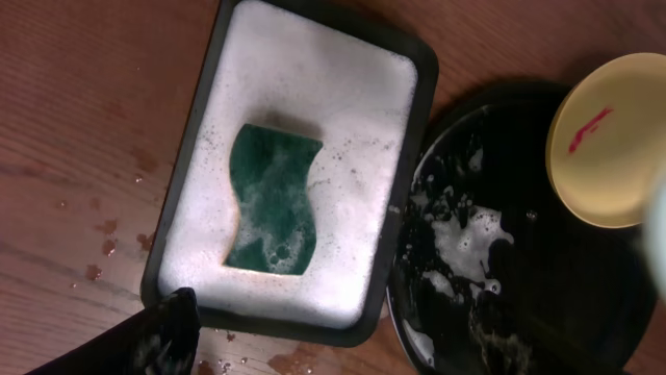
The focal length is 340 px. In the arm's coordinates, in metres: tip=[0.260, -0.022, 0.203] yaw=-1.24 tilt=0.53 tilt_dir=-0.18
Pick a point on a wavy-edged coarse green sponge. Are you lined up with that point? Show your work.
Wavy-edged coarse green sponge: pixel (274, 154)
Spot straight below the gripper: (269, 229)
Error right in the picture: about 0.004 m
Error up in the picture: about 0.061 m
Picture right, in the arm's axes = (cos(yaw), sin(yaw)) = (cos(-1.24), sin(-1.24)) = (0.325, -0.946)
Picture up, in the arm's axes = (-sin(yaw), cos(yaw)) = (0.946, 0.325)
Move = error right * picture right + error up * picture up = 0.004 * (0.325, -0.946) + 0.061 * (0.946, 0.325) = (0.059, 0.016) m
Goal = tip + move = (0.260, -0.022) + (0.059, 0.016) = (0.319, -0.006) m
Distance to move = sqrt(0.059^2 + 0.016^2) = 0.061 m
Lined up (within 0.02 m)? 0.061 >= 0.02, so no
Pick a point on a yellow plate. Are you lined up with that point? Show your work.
Yellow plate: pixel (607, 135)
Spot straight below the gripper: (269, 229)
Error right in the picture: about 0.368 m
Error up in the picture: about 0.096 m
Picture right, in the arm's axes = (cos(yaw), sin(yaw)) = (cos(-1.24), sin(-1.24)) = (0.325, -0.946)
Picture up, in the arm's axes = (-sin(yaw), cos(yaw)) = (0.946, 0.325)
Move = error right * picture right + error up * picture up = 0.368 * (0.325, -0.946) + 0.096 * (0.946, 0.325) = (0.210, -0.317) m
Goal = tip + move = (0.260, -0.022) + (0.210, -0.317) = (0.470, -0.339) m
Distance to move = sqrt(0.210^2 + (-0.317)^2) = 0.380 m
Lined up (within 0.02 m)? 0.380 >= 0.02, so no
